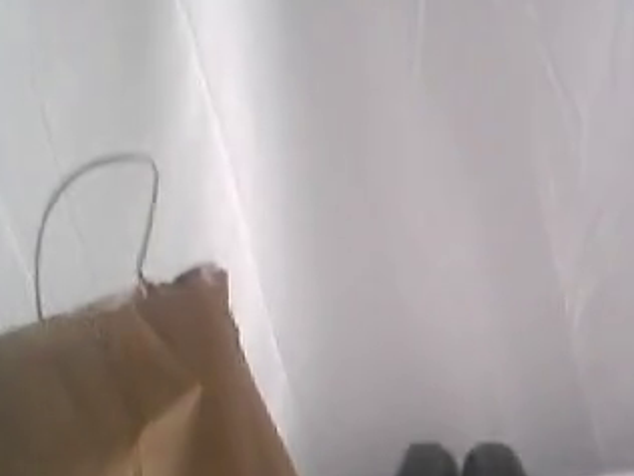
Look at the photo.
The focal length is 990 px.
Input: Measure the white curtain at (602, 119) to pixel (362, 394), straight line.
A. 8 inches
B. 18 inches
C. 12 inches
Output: C.
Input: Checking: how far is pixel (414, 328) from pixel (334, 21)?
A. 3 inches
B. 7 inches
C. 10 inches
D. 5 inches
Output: C.
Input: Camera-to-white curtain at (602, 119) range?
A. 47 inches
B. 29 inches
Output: B.
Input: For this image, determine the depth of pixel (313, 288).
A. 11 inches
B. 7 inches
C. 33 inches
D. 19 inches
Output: C.
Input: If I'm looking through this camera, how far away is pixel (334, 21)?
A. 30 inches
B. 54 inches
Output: A.
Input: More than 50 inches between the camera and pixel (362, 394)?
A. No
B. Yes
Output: A.
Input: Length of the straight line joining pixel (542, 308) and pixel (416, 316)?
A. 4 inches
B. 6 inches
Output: A.
